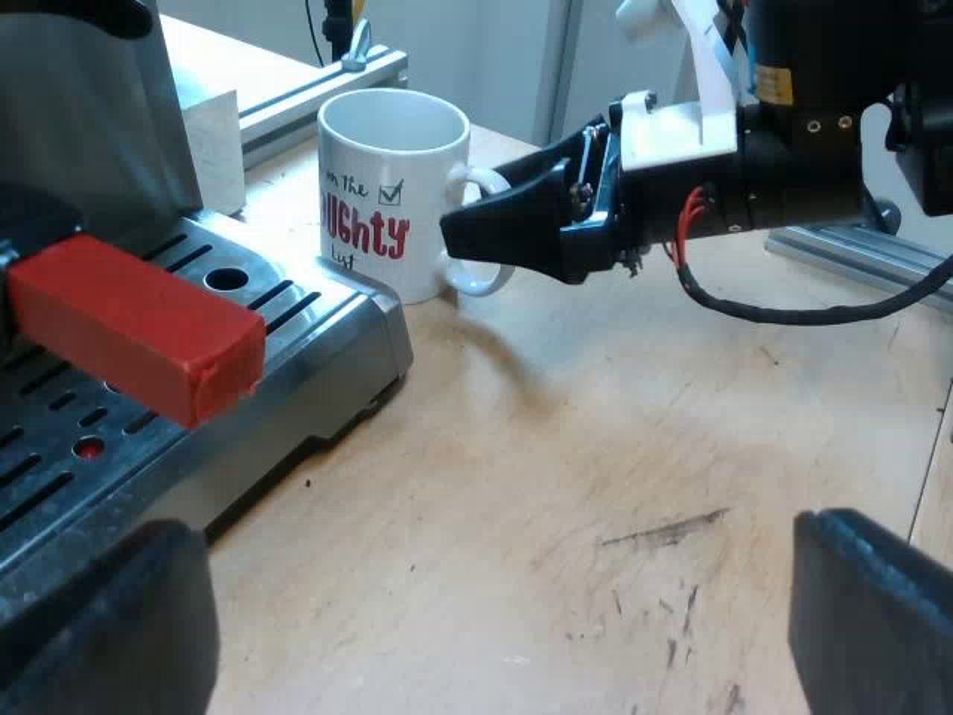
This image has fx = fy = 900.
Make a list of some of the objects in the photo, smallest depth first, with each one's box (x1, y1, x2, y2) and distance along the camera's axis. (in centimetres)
1. red rectangular block: [6, 234, 265, 428], 15.9 cm
2. silver espresso machine: [0, 0, 412, 623], 38.8 cm

